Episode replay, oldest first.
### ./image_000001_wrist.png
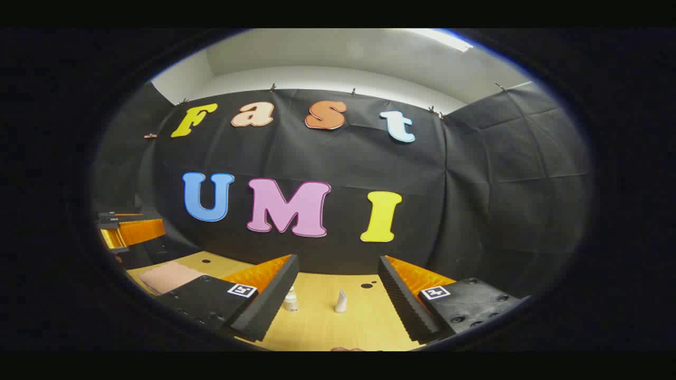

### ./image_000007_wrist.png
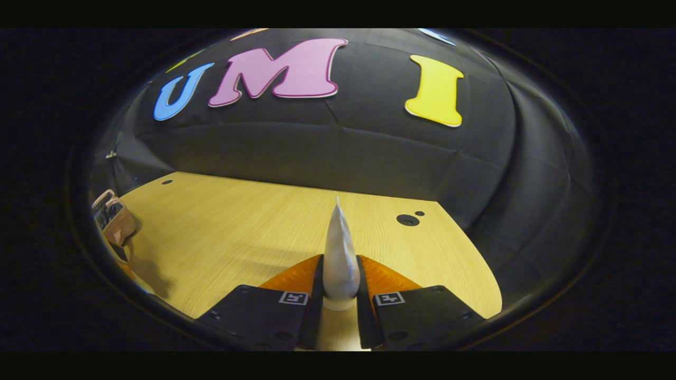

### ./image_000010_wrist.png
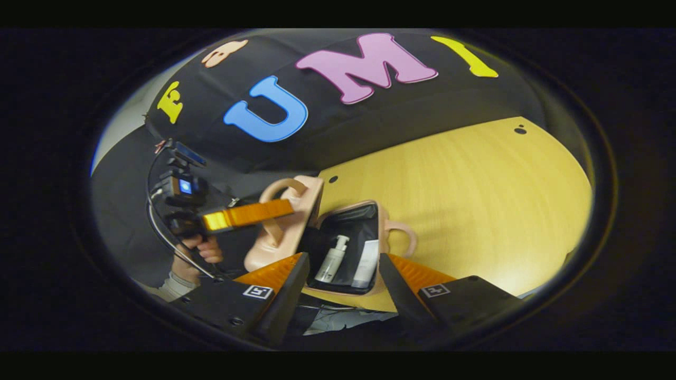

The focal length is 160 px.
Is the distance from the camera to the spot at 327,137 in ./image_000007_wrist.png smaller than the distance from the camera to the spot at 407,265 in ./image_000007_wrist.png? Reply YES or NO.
NO
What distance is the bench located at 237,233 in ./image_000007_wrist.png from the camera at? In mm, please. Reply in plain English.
258 mm from the camera.
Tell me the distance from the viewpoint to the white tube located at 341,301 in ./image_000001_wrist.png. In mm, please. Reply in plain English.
It's roughly 442 mm from the lens.
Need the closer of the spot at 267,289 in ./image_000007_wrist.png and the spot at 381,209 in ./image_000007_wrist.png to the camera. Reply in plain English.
I'd say the spot at 267,289 in ./image_000007_wrist.png.
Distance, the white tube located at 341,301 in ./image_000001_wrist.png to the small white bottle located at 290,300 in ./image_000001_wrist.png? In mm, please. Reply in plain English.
My estimate is 173 mm.
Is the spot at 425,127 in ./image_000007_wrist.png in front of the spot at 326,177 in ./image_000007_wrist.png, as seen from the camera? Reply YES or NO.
YES
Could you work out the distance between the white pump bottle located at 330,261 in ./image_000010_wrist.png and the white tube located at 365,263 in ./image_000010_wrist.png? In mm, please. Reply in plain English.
Looks like 99 mm.
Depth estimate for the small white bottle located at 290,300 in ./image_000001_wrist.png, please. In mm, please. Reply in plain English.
Roughly 389 mm from the viewpoint.
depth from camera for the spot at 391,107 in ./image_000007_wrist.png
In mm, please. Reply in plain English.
Maybe 302 mm.
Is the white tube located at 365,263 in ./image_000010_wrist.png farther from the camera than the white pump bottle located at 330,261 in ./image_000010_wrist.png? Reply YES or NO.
NO
